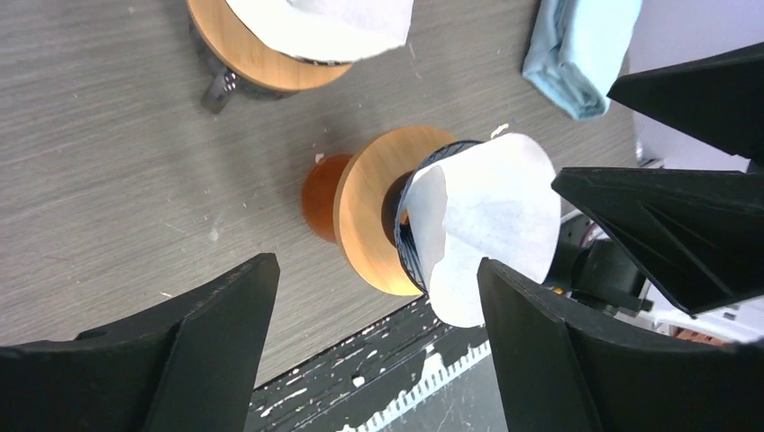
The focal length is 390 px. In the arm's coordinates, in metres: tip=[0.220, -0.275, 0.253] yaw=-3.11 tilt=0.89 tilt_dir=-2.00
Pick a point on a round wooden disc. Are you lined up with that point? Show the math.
Round wooden disc: pixel (391, 157)
Spot straight below the gripper: (254, 214)
Gap right in the picture: about 0.061 m
Gap up in the picture: about 0.046 m
Picture right, in the arm's axes = (cos(yaw), sin(yaw)) = (cos(-3.11), sin(-3.11)) = (-1.000, -0.032)
Picture up, in the arm's axes = (-sin(yaw), cos(yaw)) = (0.032, -1.000)
Move = gap right * picture right + gap up * picture up = 0.061 * (-1.000, -0.032) + 0.046 * (0.032, -1.000) = (-0.060, -0.048) m
Target = tip + move = (0.220, -0.275) + (-0.060, -0.048) = (0.160, -0.323) m
Length of the move = sqrt((-0.060)^2 + (-0.048)^2) = 0.077 m
Lined up (within 0.02 m)? 0.077 >= 0.02, so no
